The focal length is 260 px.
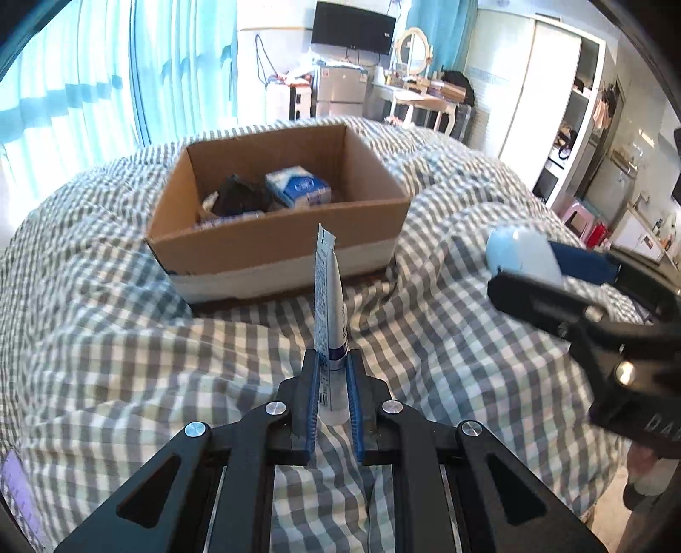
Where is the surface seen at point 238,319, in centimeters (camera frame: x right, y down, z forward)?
(-9.0, 2.7, 24.2)

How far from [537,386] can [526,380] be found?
1.1 cm

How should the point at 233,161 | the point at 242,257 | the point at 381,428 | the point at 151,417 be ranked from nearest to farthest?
1. the point at 381,428
2. the point at 151,417
3. the point at 242,257
4. the point at 233,161

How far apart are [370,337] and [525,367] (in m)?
0.146

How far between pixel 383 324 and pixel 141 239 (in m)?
0.314

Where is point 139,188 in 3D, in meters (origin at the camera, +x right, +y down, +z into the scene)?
(-0.345, -0.188, 0.354)

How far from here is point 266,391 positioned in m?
0.168

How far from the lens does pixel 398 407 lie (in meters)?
0.078

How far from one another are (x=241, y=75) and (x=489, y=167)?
2.099 metres

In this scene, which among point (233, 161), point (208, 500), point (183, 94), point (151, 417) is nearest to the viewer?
point (208, 500)

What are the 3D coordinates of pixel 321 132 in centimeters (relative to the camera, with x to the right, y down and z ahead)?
(-1.2, -21.1, 30.2)

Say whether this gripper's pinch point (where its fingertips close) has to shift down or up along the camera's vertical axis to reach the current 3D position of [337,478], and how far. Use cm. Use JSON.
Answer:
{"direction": "down", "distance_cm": 9.5}

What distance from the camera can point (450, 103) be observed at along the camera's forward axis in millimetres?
1765

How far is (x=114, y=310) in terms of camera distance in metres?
0.167

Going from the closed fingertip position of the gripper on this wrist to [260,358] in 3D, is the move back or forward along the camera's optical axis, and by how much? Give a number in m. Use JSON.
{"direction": "forward", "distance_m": 0.061}

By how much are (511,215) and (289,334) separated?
331 millimetres

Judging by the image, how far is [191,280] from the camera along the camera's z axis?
0.659ft

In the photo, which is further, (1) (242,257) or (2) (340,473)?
(1) (242,257)

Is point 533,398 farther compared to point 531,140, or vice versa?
point 531,140

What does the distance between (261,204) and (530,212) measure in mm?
494

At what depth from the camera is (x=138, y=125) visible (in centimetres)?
138.5

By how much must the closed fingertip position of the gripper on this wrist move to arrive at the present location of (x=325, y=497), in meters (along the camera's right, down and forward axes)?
(-0.003, 0.099, 0.001)

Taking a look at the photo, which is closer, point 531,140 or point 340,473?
point 340,473

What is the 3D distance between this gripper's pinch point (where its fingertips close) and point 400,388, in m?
0.122

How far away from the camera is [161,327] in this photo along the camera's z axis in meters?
0.169

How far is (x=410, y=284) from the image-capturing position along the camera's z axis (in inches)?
9.82

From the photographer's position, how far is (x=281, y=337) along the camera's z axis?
21.5cm
